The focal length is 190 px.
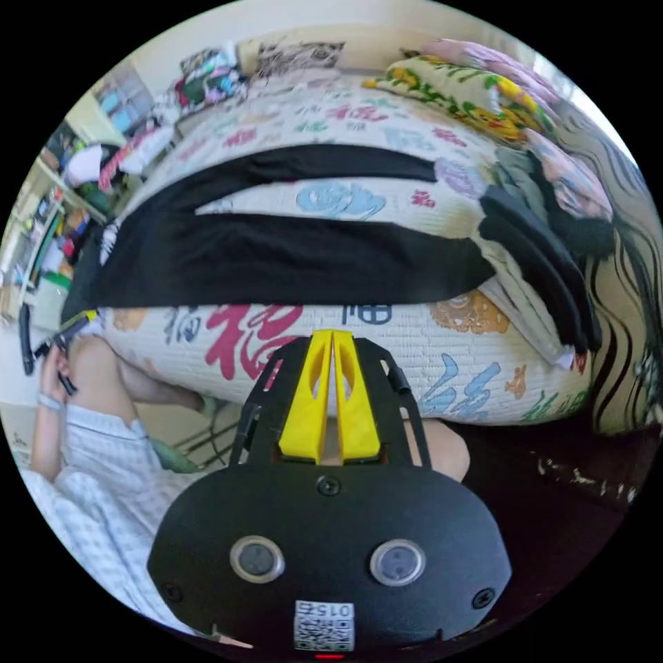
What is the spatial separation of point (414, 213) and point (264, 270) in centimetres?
24.5

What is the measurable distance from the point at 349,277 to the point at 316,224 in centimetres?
10.0

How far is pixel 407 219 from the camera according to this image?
25.1 centimetres

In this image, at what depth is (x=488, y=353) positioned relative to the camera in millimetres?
213

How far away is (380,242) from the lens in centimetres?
24.4

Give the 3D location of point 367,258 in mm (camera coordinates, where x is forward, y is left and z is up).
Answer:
(242, -46, 104)

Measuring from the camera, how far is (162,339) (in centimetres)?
25.6

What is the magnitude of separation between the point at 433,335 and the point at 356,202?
230mm

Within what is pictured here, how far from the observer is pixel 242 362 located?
0.24 m

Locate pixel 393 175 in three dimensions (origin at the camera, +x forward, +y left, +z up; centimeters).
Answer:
(26.9, -10.9, 29.4)

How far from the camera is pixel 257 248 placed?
25.2 centimetres

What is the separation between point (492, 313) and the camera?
22.1 cm

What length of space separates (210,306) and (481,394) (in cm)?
40.1

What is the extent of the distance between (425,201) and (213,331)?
1.282 feet

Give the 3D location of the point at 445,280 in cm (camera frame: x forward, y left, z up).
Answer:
(22.8, -15.0, 7.7)

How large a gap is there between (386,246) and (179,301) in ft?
1.08

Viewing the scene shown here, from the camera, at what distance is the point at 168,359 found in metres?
0.25

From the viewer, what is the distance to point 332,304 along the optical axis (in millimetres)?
237
